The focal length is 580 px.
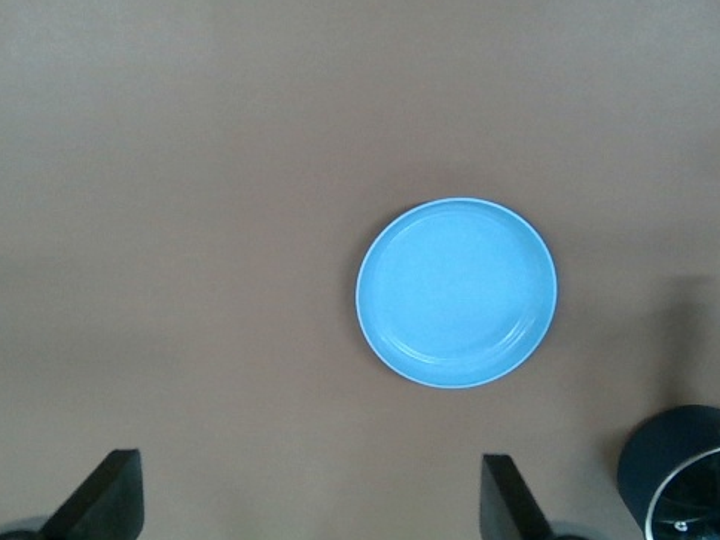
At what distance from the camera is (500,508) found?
5.03 inches

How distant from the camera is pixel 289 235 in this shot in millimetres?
579

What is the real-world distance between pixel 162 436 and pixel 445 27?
52.0 cm

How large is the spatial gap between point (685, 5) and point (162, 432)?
678mm

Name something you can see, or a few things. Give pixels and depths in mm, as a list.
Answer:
- blue plate (455,293): 588 mm

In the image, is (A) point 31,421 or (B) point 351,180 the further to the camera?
(A) point 31,421

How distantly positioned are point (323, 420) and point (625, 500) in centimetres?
34.3

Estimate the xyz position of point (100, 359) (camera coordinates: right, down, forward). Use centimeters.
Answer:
(-27.9, 9.6, 61.6)

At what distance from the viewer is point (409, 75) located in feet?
1.76

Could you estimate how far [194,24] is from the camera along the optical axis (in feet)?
1.72

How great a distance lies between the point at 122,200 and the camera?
0.57 m

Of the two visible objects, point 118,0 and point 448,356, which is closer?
point 118,0

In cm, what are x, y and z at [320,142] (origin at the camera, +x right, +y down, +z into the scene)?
(-3.8, -12.4, 55.3)

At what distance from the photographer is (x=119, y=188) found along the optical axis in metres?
0.57

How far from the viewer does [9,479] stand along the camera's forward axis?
658 mm

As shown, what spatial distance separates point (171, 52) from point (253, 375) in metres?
0.34

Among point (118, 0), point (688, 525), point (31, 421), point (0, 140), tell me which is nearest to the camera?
point (118, 0)

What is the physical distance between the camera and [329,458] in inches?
25.55
